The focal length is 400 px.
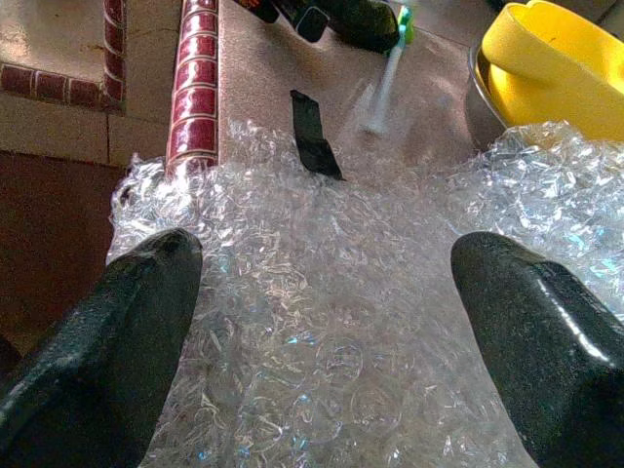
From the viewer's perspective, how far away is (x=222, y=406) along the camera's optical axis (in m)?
0.082

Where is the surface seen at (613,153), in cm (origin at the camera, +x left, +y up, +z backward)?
(-10.6, 2.6, -13.6)

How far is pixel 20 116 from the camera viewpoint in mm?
302

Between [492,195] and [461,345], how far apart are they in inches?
2.45

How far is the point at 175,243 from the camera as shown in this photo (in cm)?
8.6

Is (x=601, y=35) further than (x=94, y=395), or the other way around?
(x=601, y=35)

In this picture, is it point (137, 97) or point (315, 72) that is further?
point (137, 97)

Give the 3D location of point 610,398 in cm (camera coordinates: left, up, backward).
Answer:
(-4.1, -2.3, -5.2)

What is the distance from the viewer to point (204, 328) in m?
0.092

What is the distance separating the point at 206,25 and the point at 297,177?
0.387 ft

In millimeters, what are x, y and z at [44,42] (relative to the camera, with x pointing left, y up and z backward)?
(200, 138, -294)

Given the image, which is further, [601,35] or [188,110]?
[601,35]

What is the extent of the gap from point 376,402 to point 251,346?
0.032 m

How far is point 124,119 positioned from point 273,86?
0.605ft

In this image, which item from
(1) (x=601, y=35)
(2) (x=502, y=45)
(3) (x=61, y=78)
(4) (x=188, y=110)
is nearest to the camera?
(4) (x=188, y=110)

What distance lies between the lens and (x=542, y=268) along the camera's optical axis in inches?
2.74

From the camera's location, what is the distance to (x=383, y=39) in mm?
238

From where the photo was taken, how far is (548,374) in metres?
0.062

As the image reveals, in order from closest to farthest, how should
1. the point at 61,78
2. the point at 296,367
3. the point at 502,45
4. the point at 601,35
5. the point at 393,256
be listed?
the point at 296,367, the point at 393,256, the point at 502,45, the point at 601,35, the point at 61,78

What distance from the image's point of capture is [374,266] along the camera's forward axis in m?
0.112

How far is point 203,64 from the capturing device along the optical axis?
0.585 feet

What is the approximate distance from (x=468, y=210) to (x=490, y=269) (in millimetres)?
58
